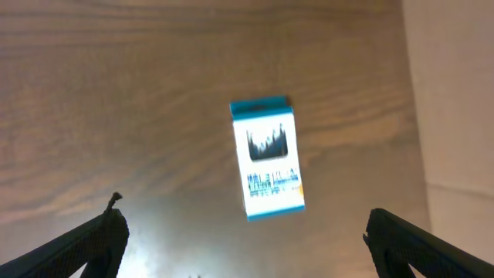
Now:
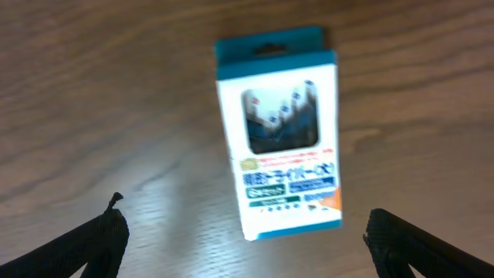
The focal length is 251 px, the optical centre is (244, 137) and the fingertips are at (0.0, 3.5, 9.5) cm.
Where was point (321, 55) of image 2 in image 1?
[286, 109]
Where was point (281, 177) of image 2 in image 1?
[268, 176]
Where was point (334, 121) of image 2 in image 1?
[294, 144]
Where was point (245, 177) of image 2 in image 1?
[247, 176]
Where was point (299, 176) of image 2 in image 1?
[278, 176]
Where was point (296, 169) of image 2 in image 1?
[276, 172]
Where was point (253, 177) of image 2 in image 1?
[252, 176]
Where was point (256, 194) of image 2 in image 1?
[254, 187]
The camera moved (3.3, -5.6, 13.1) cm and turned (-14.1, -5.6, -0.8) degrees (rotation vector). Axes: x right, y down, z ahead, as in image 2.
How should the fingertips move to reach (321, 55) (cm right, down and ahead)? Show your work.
Match in image 1: (286, 109)
Lens distortion: small
With the camera's turn undone = (286, 109) rotated by (14.1, 5.6, 0.8) degrees = (316, 43)
Shift in y = 43 − 55 = -12 px
Pixels from centre = 43 − 137 = -94 px
Depth = (focal length × move down − pixels from centre × move ahead) / shift = (251 × (-5.6) − (-94) × 13.1) / (-12) = (-1405.6 − (-1231.4)) / (-12) = -174.2 / (-12) = 14.5 cm
Right of the camera = (x − centre x) × depth / focal length = (321 − 244) × 14.5 / 251 = 4.4 cm
Down from the camera = (y − centre y) × depth / focal length = (55 − 137) × 14.5 / 251 = -4.7 cm
Offset = (right, down, depth) − fingertips = (4.4, -4.7, 14.5) − (0.0, 3.5, 9.5) = (4.4, -8.2, 5.0) cm
Between the fingers? no
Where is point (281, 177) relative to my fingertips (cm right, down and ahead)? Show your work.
Match in image 1: (268, 176)
Lens distortion: small
With the camera's turn undone = (268, 176) rotated by (14.1, 5.6, 0.8) degrees = (293, 114)
Shift in y = 114 − 177 = -63 px
Pixels from centre = 114 − 137 = -23 px
Depth = (focal length × move down − pixels from centre × move ahead) / shift = (251 × (-5.6) − (-23) × 13.1) / (-63) = (-1405.6 − (-301.3)) / (-63) = -1104.3 / (-63) = 17.5 cm
Right of the camera = (x − centre x) × depth / focal length = (281 − 244) × 17.5 / 251 = 2.6 cm
Down from the camera = (y − centre y) × depth / focal length = (177 − 137) × 17.5 / 251 = 2.8 cm
Offset = (right, down, depth) − fingertips = (2.6, 2.8, 17.5) − (0.0, 3.5, 9.5) = (2.6, -0.7, 8.0) cm
Between the fingers? no
